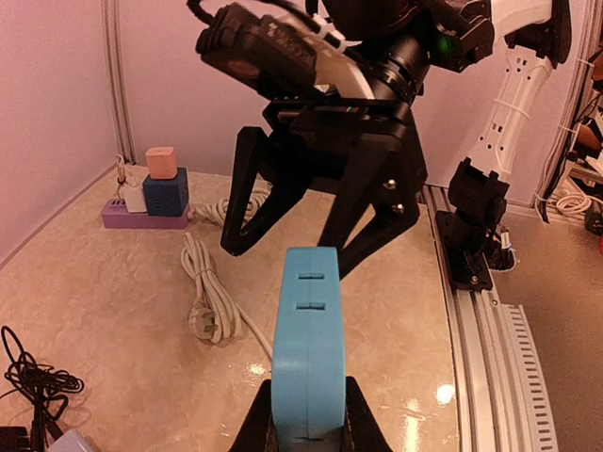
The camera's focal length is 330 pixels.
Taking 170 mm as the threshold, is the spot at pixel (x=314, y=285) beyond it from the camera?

No.

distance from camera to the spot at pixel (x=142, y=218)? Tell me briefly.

I'd estimate 508 mm.

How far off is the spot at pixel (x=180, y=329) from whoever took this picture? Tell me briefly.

About 368 mm.

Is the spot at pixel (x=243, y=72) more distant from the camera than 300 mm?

No.

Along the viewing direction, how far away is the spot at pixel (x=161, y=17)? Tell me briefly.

I'd estimate 580 mm.

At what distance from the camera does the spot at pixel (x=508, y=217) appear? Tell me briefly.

Its depth is about 607 mm.

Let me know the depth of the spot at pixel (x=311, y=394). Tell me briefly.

The depth is 65 mm.

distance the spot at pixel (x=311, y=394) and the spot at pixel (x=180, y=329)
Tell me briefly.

Close to 348 mm.

